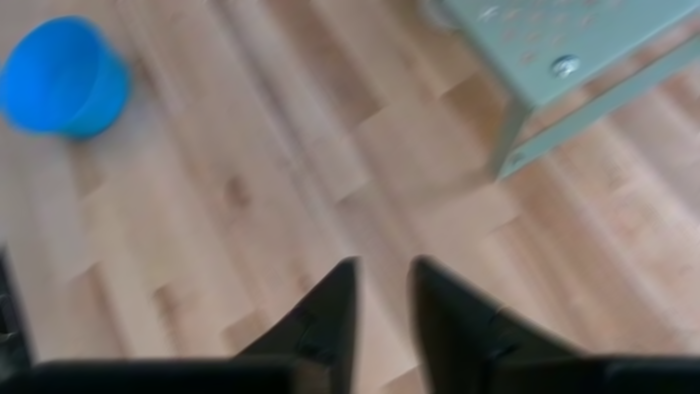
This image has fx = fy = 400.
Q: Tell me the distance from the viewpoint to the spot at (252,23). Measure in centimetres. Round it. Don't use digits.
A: forty centimetres
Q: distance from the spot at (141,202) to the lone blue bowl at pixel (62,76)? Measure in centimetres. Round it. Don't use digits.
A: eighteen centimetres
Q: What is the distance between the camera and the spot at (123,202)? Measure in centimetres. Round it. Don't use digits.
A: thirty-nine centimetres
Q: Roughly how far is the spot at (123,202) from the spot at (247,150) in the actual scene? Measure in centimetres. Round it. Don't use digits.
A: fourteen centimetres
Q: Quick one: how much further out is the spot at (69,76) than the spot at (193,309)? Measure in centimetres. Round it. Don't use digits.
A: eight centimetres
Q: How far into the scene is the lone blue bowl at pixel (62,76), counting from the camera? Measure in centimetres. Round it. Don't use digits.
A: forty-three centimetres
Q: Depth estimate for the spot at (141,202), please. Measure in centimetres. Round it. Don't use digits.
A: thirty-eight centimetres
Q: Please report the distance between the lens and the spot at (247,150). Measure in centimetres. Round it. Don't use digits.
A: thirty-seven centimetres
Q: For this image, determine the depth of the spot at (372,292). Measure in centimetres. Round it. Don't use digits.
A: thirty-two centimetres
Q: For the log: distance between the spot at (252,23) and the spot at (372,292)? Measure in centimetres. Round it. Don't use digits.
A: twenty-nine centimetres
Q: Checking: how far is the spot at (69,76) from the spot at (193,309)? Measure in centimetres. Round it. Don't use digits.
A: twenty-nine centimetres
